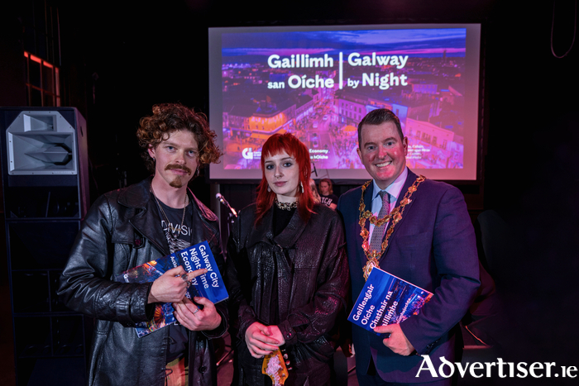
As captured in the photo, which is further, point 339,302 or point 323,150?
point 323,150

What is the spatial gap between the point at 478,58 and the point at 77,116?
5.00 m

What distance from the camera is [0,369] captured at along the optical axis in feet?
9.65

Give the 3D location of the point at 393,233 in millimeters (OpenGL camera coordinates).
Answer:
(477, -186, -1519)

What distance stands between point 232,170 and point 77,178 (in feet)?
8.85

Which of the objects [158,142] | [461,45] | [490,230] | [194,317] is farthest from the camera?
[461,45]

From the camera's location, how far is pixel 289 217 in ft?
5.46

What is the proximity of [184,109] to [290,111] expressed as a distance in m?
3.37

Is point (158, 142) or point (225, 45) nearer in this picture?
point (158, 142)

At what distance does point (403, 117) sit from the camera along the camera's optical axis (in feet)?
15.9

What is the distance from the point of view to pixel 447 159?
484cm

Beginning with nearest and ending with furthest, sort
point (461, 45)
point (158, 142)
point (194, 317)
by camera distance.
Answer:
point (194, 317)
point (158, 142)
point (461, 45)

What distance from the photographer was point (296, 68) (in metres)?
4.87

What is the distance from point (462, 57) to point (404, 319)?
4581 millimetres

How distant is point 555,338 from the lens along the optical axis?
207cm

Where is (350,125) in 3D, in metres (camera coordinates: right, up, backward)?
(0.90, 1.01, -4.90)

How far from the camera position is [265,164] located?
5.49 feet

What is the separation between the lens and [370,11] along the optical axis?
4855 millimetres

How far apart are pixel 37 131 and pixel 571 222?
11.8 feet

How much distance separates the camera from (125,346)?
143 cm

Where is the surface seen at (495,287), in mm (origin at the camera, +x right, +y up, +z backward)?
(1702, -777, -2725)

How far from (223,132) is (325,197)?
1819 millimetres

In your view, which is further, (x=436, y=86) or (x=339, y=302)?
(x=436, y=86)
